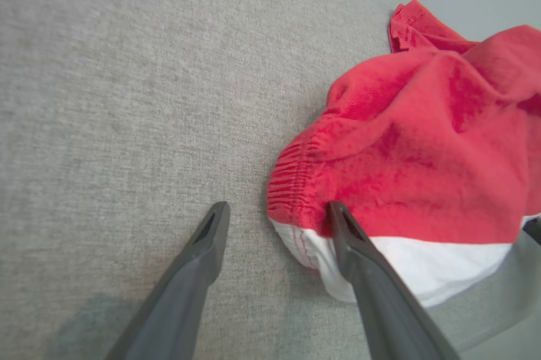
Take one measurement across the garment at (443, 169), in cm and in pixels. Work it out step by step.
True span ≈ 11.5 cm
Edge pixels: (337, 79), (518, 232)
Span in the image = sqrt((518 - 337)^2 + (232 - 79)^2) = 237 px
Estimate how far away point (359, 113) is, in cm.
11.2
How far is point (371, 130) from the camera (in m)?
0.099
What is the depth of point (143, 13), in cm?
10.6
